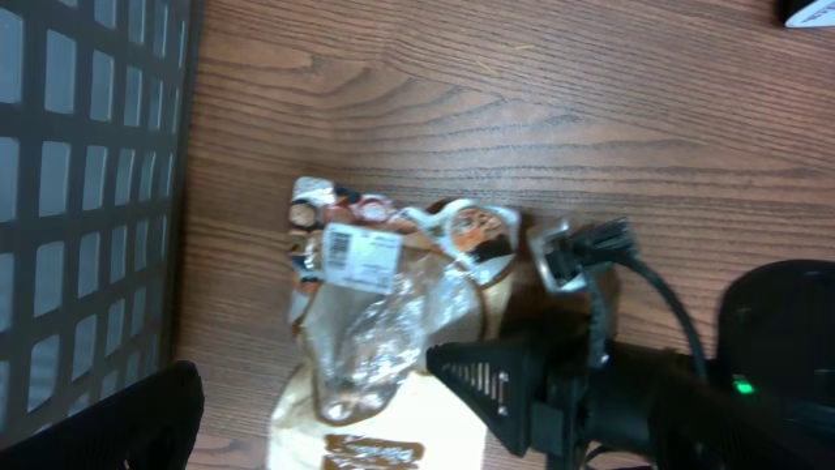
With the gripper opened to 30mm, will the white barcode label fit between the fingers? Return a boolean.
false

